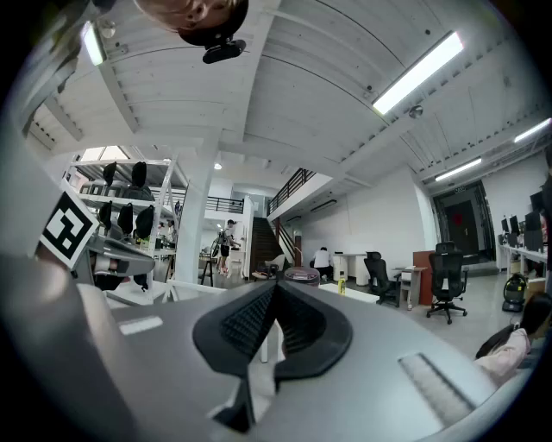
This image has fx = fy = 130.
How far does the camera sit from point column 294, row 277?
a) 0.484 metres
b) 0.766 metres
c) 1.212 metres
b
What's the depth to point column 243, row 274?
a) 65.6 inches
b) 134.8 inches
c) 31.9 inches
b
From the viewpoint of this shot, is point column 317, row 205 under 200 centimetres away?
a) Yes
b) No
b
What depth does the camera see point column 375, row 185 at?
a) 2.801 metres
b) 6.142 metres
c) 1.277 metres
a
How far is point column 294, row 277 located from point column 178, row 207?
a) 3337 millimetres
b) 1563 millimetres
b
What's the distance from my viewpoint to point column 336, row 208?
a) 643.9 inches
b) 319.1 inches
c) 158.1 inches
c
